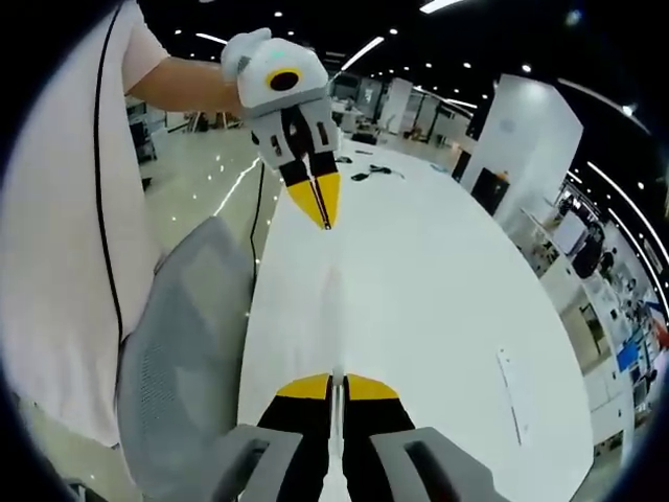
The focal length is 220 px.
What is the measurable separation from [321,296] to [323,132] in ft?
1.075

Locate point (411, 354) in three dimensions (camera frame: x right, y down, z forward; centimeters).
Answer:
(14.8, 16.4, 39.4)

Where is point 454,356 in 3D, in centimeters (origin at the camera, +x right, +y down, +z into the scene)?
(25.7, 18.6, 40.4)

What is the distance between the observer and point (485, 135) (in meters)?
2.219

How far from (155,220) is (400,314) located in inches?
102.07

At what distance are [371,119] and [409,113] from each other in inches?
44.19

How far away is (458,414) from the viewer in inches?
12.20

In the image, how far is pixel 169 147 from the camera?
10.184ft

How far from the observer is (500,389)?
35.1 cm

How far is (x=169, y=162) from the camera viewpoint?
2708 mm

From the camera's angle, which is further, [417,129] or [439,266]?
[417,129]

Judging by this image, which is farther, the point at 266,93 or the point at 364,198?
the point at 364,198

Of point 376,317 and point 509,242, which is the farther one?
point 509,242

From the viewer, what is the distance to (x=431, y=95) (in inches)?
169.92

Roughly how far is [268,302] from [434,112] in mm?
6804

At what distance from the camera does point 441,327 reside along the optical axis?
0.452 meters

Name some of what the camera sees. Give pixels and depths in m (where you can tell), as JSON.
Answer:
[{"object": "grey mesh chair", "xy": [183, 345]}, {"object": "table", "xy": [439, 273], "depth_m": 0.584}, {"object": "thin white strip", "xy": [513, 394]}, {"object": "white shirt", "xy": [63, 210]}]

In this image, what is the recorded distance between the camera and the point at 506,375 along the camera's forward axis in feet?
1.239
